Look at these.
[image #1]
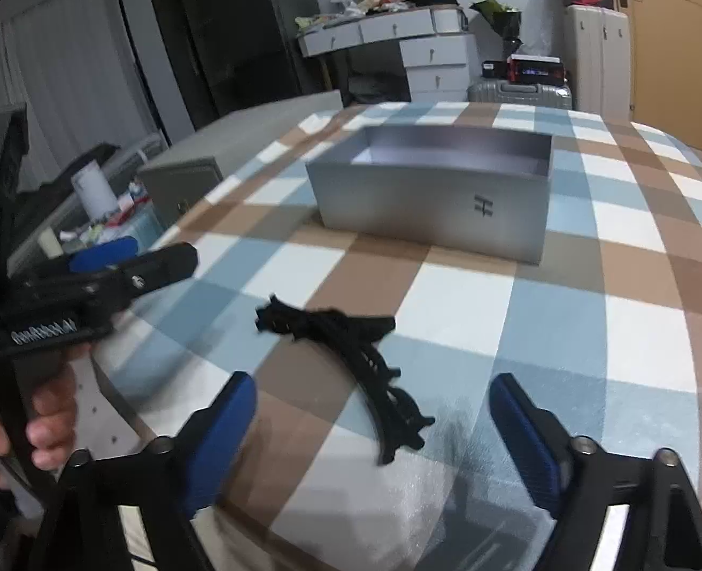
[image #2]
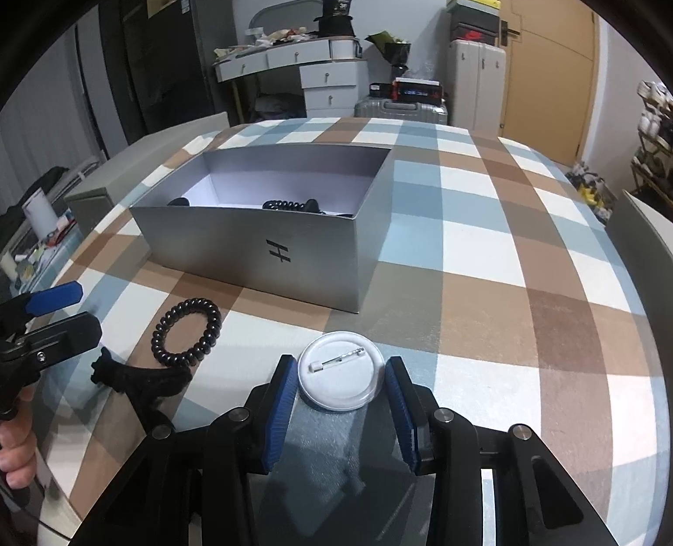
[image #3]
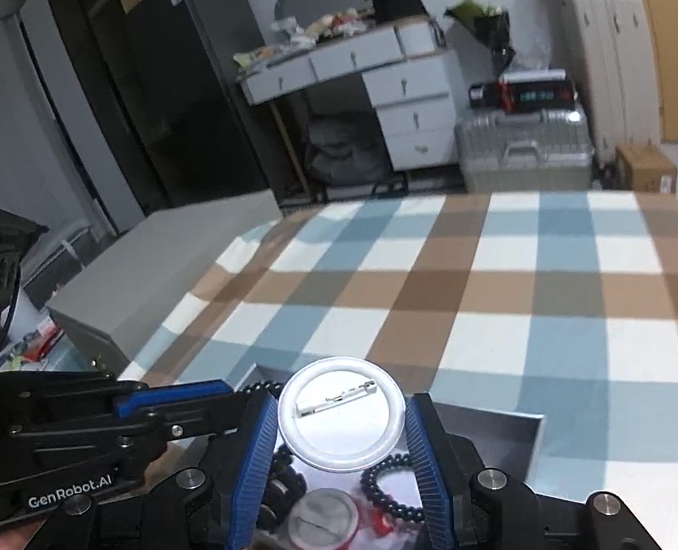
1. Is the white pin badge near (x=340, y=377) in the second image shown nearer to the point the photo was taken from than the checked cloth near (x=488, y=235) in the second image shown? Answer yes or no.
yes
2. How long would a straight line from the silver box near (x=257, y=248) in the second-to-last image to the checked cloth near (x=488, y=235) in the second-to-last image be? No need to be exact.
The real-world distance between the silver box near (x=257, y=248) in the second-to-last image and the checked cloth near (x=488, y=235) in the second-to-last image is approximately 18 centimeters.
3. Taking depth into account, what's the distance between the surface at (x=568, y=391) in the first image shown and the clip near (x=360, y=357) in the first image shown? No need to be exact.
The distance from the surface at (x=568, y=391) in the first image shown to the clip near (x=360, y=357) in the first image shown is 11 centimeters.
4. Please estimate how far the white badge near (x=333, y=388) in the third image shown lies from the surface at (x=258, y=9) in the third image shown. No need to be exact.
The real-world distance between the white badge near (x=333, y=388) in the third image shown and the surface at (x=258, y=9) in the third image shown is approximately 240 centimeters.
